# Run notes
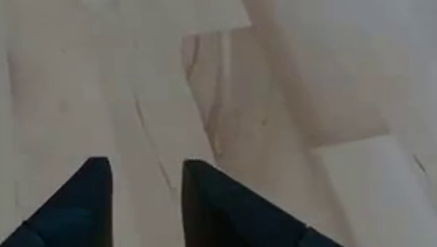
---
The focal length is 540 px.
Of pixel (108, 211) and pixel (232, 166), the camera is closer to pixel (108, 211).
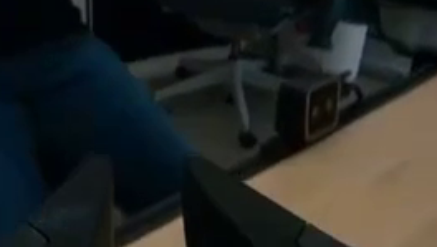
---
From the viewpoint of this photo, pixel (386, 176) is 433 mm away.
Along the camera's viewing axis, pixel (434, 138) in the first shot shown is 303 mm out.
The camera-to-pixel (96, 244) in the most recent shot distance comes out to 78 mm.
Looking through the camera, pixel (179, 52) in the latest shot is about 2665 mm away.
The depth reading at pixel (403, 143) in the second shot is 477 mm.
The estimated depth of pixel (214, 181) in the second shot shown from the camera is 96 mm.
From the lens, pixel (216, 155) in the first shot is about 274 mm away.
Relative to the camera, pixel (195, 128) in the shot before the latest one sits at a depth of 278 mm.
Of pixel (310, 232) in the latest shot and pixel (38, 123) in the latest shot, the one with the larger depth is pixel (38, 123) in the latest shot.
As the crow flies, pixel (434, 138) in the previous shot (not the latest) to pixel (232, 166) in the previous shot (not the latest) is 106 mm.
